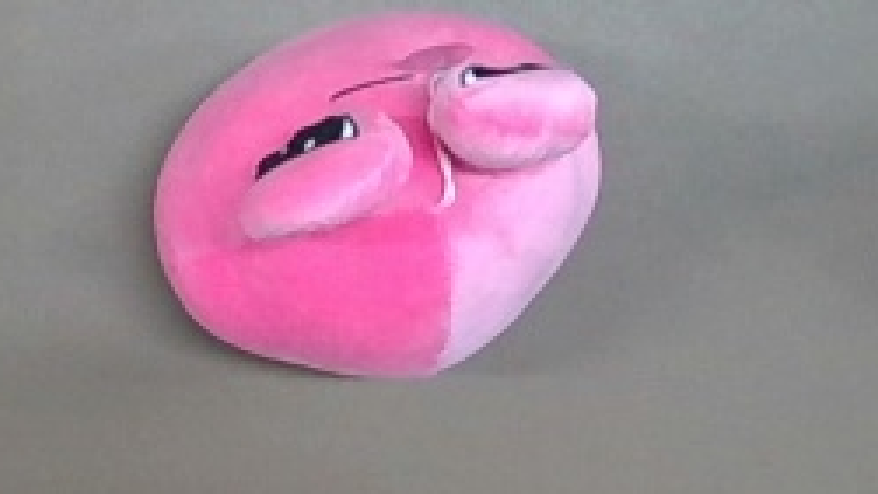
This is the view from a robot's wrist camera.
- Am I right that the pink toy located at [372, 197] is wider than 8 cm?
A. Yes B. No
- A
